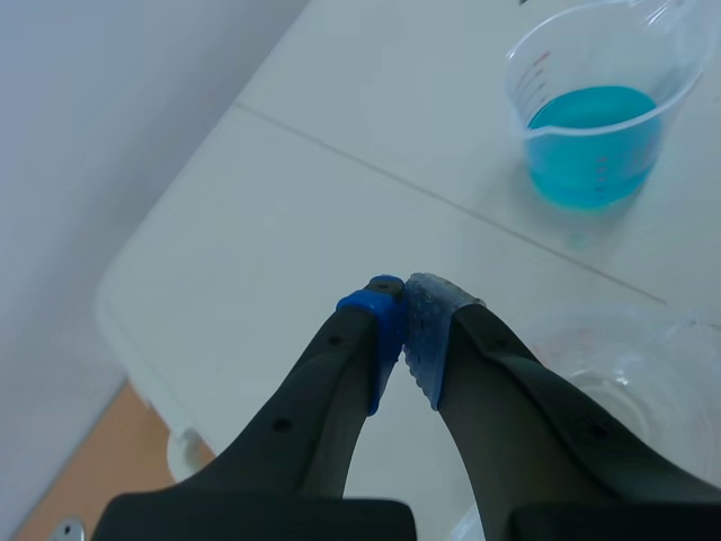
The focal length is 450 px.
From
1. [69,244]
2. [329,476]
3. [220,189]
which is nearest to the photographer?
[329,476]

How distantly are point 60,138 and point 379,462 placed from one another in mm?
510

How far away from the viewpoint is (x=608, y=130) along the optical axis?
21.7cm

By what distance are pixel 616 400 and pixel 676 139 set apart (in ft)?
0.555

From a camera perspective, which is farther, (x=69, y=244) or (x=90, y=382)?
(x=90, y=382)

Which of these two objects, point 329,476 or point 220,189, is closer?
point 329,476

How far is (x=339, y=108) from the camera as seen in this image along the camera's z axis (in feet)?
1.345

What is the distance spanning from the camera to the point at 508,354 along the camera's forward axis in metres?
0.088

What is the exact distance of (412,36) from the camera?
1.332 ft

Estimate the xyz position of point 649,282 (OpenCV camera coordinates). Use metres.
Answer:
(0.164, 0.002, 0.252)

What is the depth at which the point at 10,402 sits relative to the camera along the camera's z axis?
1.945 ft

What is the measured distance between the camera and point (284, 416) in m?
0.071

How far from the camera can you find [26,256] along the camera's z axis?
532 mm

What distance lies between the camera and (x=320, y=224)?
1.211ft

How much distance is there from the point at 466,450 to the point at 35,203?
23.57 inches

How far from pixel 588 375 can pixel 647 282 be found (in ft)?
0.211

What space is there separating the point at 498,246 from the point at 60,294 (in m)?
0.569

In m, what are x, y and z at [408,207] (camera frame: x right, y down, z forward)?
(0.034, -0.054, 0.339)

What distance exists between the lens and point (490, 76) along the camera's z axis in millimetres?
353

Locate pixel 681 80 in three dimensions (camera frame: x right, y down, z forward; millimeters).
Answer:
(168, -106, 233)

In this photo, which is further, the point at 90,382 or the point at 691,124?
the point at 90,382

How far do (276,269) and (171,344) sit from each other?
116 mm

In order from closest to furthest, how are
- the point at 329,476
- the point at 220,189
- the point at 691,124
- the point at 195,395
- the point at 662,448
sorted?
the point at 329,476 → the point at 662,448 → the point at 691,124 → the point at 195,395 → the point at 220,189
